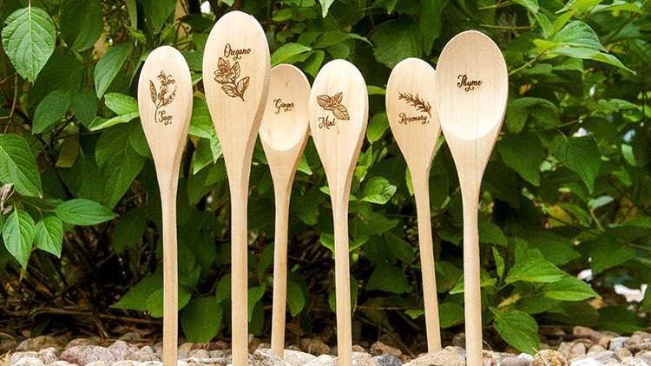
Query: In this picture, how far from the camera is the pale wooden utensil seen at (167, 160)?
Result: 30.4 in
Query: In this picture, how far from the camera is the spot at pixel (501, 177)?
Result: 42.8 in
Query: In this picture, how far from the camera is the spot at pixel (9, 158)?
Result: 33.9 in
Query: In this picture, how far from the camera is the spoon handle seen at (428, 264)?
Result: 33.0 in
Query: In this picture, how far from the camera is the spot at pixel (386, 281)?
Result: 39.7 in
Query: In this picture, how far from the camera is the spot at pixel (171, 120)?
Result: 30.2 in
